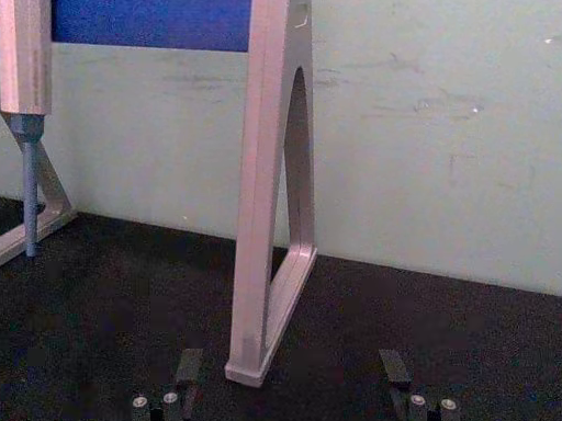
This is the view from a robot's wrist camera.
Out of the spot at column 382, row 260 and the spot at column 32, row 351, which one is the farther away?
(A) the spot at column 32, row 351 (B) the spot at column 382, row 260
(B)
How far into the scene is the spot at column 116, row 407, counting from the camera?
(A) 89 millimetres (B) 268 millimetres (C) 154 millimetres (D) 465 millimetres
(B)
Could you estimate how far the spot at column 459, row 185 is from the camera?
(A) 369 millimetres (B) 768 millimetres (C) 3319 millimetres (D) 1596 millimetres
(A)
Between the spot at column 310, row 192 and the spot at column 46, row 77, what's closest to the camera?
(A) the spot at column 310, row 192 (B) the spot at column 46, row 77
(B)
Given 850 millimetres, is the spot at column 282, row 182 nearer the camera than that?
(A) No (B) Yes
(B)
